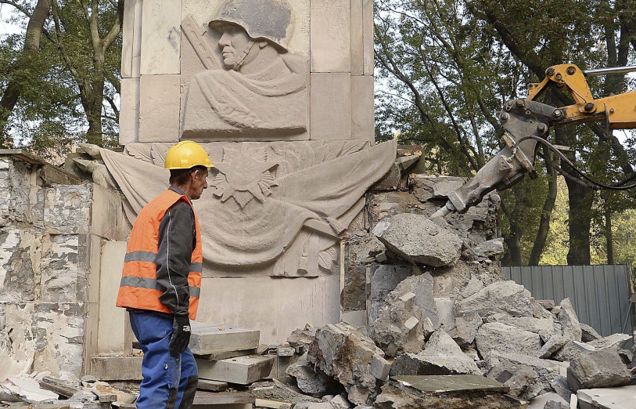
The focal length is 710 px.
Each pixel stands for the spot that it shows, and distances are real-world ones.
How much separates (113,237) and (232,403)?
463 cm

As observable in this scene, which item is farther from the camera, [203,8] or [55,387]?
[203,8]

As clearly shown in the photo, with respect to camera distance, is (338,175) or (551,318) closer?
(551,318)

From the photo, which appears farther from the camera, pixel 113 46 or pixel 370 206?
pixel 113 46

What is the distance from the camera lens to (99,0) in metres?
21.4

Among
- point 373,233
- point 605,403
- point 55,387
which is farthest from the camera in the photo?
point 373,233

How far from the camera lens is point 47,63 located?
1448cm

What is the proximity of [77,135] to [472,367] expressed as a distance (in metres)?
14.7

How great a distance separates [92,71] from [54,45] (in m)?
1.18

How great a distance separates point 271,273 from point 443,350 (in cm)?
304

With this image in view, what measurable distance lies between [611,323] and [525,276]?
195cm

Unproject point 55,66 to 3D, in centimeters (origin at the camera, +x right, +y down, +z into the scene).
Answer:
(-609, -321, 1642)

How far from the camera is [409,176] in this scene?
8.89 m

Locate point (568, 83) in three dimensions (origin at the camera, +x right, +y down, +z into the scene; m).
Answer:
(2.40, -1.16, 6.93)

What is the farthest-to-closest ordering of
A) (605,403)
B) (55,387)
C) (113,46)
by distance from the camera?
(113,46)
(55,387)
(605,403)

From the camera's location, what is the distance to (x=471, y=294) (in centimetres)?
734

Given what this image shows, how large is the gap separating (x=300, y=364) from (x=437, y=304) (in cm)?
153

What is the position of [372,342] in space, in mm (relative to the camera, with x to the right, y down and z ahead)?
(494, 1243, 6463)

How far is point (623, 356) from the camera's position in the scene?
5922 millimetres

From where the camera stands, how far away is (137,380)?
26.2ft

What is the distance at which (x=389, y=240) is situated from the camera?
7369 mm

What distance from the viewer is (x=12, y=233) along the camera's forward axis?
24.5 feet

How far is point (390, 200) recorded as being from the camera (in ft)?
28.4
